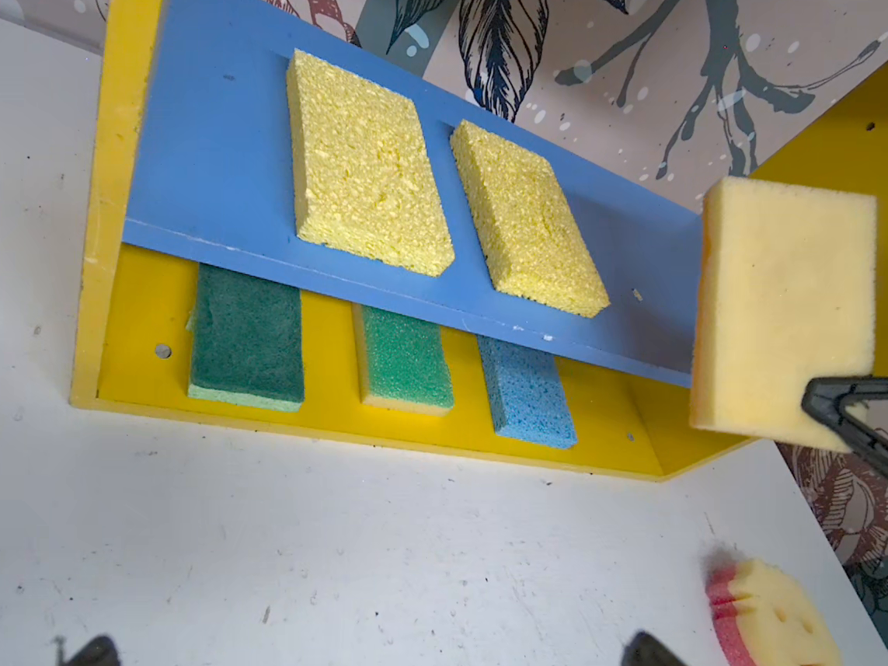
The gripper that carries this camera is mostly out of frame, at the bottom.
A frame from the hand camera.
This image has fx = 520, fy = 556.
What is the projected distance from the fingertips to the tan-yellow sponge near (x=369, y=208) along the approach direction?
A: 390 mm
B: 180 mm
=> B
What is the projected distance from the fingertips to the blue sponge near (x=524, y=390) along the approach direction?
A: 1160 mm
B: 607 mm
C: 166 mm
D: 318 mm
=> D
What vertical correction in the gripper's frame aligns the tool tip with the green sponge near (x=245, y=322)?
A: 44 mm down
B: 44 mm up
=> A
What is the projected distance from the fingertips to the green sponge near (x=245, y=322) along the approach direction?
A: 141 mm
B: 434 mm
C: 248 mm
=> C
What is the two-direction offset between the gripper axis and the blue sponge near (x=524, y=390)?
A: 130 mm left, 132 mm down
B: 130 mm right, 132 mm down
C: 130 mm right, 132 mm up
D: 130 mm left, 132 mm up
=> B
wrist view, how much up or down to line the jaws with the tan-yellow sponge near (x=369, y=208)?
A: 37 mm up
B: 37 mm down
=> A
